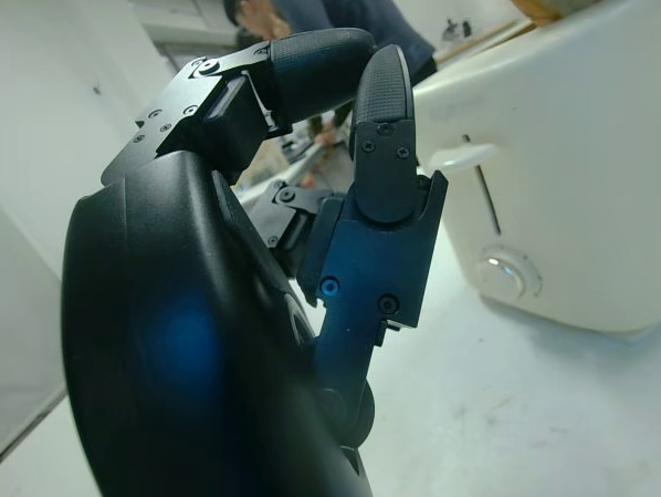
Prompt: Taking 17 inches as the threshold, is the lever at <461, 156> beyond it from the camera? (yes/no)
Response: No

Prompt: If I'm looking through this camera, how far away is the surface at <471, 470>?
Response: Roughly 6.9 inches

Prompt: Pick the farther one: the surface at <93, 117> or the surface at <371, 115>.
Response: The surface at <93, 117>

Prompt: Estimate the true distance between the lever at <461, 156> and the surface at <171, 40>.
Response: Roughly 130.9 inches

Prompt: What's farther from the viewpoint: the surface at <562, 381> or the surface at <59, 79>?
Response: The surface at <59, 79>

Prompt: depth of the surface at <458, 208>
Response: Roughly 8.6 inches

